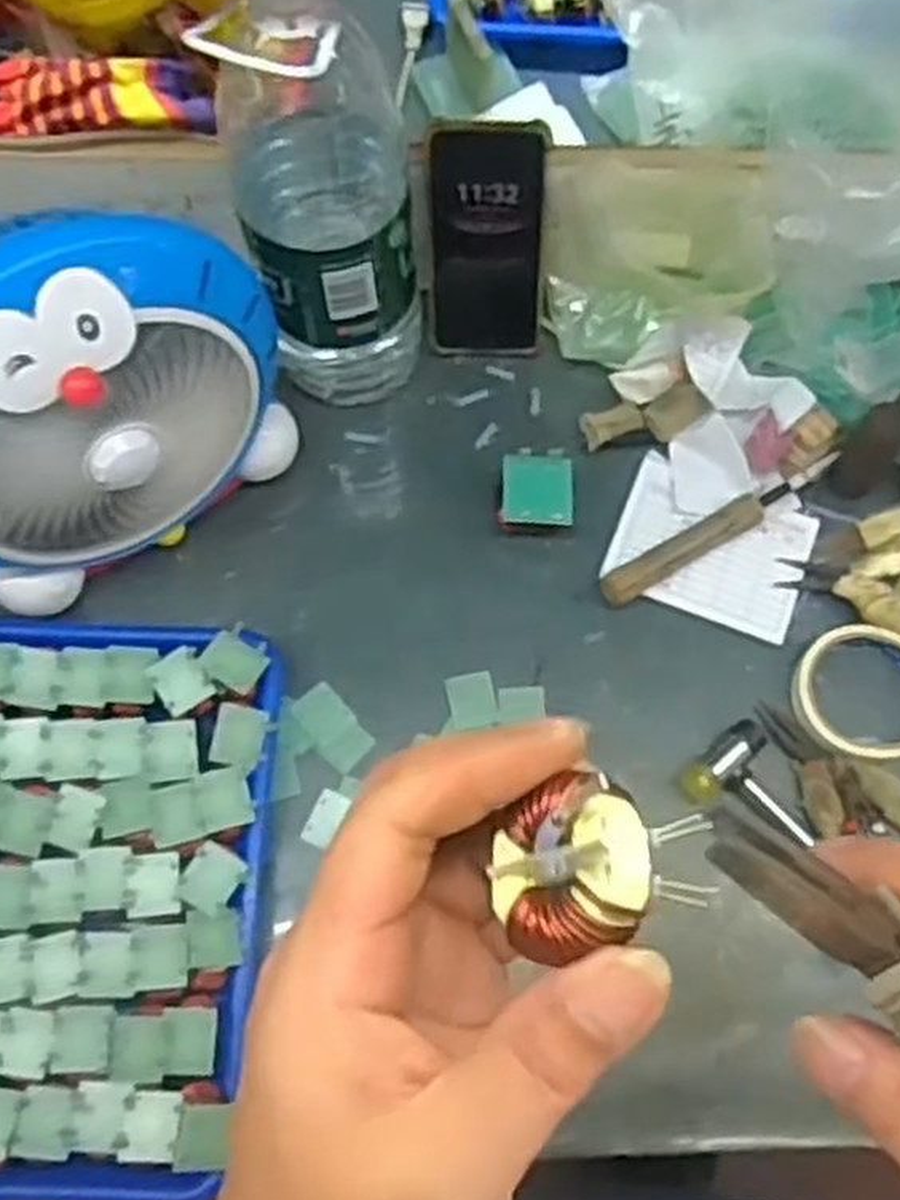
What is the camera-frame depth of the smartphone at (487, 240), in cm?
78.3
